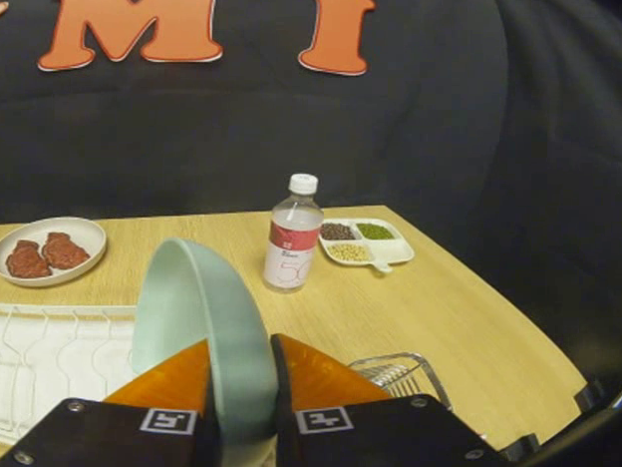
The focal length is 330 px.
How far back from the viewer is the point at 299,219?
35.8 centimetres

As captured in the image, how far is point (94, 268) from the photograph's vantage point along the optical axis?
1.252 feet

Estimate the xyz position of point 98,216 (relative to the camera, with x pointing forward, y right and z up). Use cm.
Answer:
(54.0, -41.3, 3.9)

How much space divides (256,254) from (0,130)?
0.559 metres

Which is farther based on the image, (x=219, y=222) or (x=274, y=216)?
(x=219, y=222)

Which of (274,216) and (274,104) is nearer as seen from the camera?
(274,216)

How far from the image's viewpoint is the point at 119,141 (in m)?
0.482

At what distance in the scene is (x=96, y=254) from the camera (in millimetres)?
378

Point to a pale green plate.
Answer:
(198, 308)

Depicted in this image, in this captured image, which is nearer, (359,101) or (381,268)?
(381,268)

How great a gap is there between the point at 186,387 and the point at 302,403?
0.125 feet

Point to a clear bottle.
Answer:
(293, 235)

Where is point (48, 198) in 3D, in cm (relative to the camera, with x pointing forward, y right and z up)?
(47.9, -50.2, 7.9)

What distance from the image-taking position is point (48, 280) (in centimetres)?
31.5

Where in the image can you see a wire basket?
(403, 375)

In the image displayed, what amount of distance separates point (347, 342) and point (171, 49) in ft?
1.863

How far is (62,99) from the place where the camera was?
0.397m

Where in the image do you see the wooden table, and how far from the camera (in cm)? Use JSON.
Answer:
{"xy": [477, 333], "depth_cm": 40.4}

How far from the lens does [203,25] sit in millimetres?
422

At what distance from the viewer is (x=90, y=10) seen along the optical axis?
0.325 meters

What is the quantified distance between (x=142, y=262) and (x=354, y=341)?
31.5 centimetres
